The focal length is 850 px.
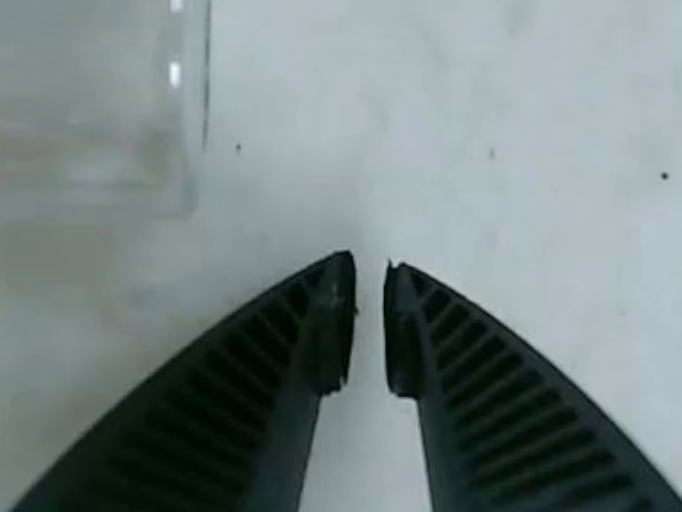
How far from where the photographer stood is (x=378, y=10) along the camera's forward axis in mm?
128

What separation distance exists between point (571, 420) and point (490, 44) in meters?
0.062

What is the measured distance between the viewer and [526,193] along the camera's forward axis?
13.4cm

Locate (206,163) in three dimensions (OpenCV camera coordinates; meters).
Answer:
(-0.020, -0.014, 0.131)

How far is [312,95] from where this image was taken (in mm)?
130

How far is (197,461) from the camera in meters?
0.094

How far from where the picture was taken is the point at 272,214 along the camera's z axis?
13.3cm

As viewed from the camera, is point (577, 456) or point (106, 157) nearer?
point (577, 456)

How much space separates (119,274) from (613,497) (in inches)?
3.16

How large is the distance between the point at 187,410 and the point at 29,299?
0.044 metres

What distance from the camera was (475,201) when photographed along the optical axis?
0.439 ft

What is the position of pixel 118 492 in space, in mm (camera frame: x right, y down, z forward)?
(-22, 23, 90)

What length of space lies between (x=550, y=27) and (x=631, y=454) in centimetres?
6.9

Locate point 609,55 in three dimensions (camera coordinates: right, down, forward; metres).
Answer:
(0.043, -0.032, 0.131)

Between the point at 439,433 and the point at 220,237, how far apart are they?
0.051 m

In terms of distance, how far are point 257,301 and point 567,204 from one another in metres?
0.052

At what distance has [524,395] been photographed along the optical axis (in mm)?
102

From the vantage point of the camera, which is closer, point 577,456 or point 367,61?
point 577,456

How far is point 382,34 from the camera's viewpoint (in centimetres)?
12.9

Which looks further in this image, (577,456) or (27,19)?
(27,19)

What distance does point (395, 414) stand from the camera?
13.8 centimetres
